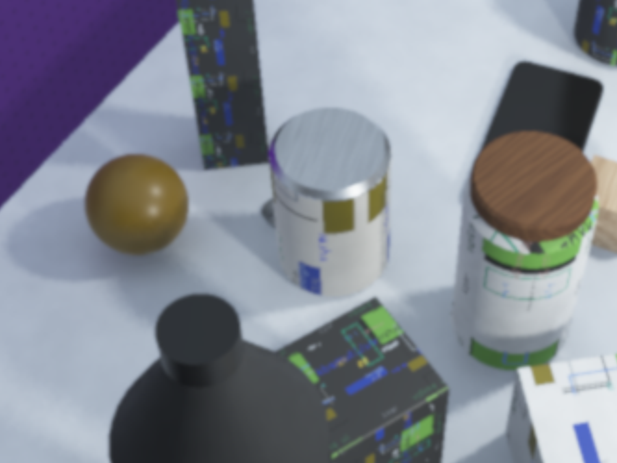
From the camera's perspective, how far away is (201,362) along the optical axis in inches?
17.48

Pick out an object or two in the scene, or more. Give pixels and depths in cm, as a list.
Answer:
- jar (523,249): 68.7 cm
- box (375,417): 63.9 cm

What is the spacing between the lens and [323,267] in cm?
80.3

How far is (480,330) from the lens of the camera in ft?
2.51

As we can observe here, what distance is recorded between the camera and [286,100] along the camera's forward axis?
940 mm

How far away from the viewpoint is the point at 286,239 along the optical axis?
0.80 m

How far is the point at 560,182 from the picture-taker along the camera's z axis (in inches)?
27.21
